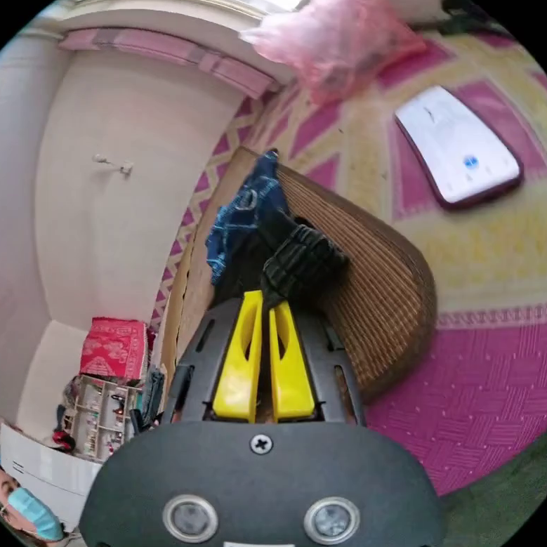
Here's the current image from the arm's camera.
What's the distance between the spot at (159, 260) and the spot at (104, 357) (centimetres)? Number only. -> 186.9
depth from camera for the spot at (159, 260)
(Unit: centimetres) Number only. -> 247.7
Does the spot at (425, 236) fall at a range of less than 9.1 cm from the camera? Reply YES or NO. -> NO.
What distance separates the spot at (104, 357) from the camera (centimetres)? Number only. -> 228.2
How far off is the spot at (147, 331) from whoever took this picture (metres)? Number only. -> 3.087
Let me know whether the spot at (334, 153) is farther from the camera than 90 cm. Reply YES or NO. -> NO.
